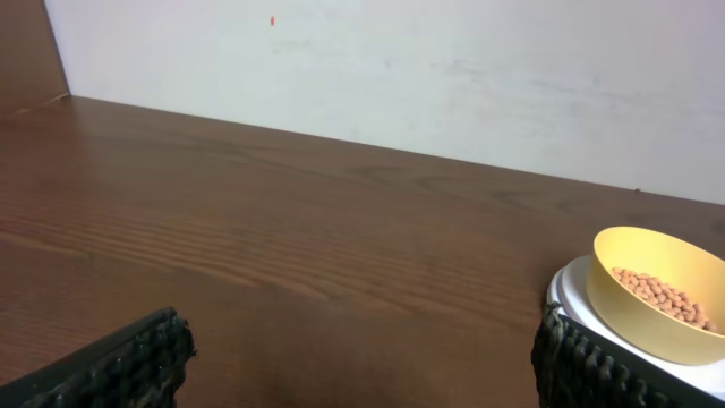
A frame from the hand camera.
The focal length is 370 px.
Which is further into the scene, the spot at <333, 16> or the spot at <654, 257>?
The spot at <333, 16>, I'd say.

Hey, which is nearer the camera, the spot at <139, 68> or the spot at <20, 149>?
The spot at <20, 149> is nearer.

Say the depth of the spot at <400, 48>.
That's 20.9 inches.

